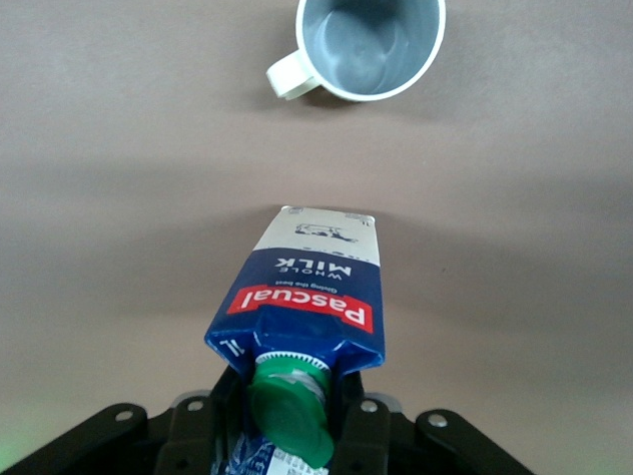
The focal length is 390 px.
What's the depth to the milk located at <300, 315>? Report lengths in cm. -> Approx. 14.2 cm
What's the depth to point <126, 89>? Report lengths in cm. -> Approx. 32.4 cm
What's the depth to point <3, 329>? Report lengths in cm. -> Approx. 40.1 cm
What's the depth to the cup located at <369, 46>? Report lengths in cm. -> Approx. 30.2 cm
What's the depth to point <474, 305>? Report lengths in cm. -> Approx. 36.5 cm
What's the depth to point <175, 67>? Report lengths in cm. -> Approx. 31.7 cm
